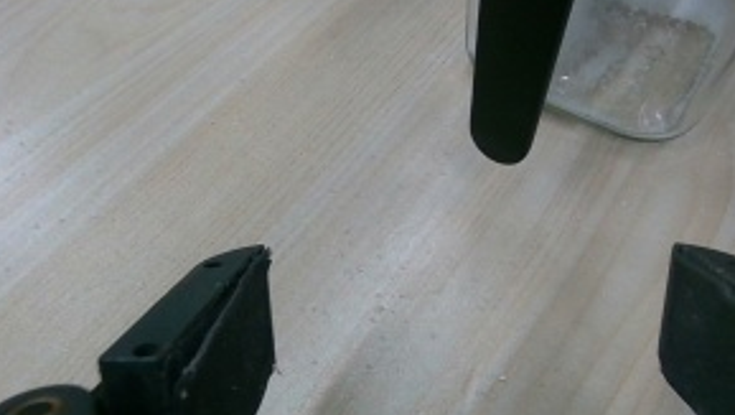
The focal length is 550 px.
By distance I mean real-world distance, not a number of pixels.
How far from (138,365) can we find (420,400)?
0.073 m

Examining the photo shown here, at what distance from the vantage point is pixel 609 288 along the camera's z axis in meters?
0.129

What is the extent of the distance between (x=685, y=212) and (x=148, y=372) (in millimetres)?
132

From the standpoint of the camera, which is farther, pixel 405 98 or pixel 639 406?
pixel 405 98

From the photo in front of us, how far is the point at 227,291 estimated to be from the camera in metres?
0.082

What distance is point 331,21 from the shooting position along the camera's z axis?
19.4 cm

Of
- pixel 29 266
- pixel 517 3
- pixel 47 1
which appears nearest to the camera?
pixel 517 3

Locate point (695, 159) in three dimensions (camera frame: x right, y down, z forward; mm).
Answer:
(91, -14, 146)

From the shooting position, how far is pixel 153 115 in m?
0.180

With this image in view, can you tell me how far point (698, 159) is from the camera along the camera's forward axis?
5.73 inches

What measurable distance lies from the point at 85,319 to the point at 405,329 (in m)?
0.080

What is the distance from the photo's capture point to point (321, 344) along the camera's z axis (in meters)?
0.131

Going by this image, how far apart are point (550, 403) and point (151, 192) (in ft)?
0.396

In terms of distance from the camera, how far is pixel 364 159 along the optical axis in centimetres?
16.0

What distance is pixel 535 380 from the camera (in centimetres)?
11.9

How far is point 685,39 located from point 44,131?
0.667 ft

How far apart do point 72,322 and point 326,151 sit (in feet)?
0.258

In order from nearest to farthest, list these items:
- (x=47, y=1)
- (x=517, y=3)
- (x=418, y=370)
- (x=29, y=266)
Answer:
(x=517, y=3), (x=418, y=370), (x=29, y=266), (x=47, y=1)

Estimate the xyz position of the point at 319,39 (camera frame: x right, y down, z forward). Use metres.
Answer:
(-0.015, -0.056, 0.190)

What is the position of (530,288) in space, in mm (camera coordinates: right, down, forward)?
(40, 20, 132)

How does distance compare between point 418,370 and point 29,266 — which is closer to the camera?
point 418,370

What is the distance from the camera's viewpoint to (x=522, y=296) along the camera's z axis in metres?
0.131

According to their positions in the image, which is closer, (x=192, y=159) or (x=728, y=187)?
(x=728, y=187)
